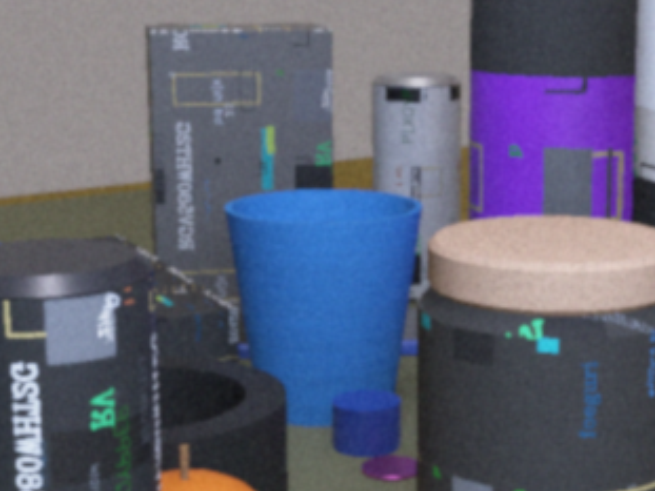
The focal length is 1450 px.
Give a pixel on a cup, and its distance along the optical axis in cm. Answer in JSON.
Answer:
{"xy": [325, 289], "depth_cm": 62.4}

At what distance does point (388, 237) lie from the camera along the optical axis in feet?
2.057

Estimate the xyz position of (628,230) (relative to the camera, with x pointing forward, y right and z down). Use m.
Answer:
(0.439, 0.092, -0.004)

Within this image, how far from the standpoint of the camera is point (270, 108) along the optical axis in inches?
32.33

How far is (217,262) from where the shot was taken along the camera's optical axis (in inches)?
32.84

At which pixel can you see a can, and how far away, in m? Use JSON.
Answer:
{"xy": [420, 152], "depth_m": 0.841}

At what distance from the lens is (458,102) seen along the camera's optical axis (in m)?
0.849

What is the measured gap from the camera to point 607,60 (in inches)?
23.85

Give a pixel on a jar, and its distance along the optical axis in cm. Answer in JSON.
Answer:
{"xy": [550, 445], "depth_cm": 40.0}

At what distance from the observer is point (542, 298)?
1.299 feet

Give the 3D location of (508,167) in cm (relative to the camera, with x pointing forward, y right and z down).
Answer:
(62.6, 7.8, -3.4)

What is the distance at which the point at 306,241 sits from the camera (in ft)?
2.026

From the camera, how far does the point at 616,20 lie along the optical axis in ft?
1.979
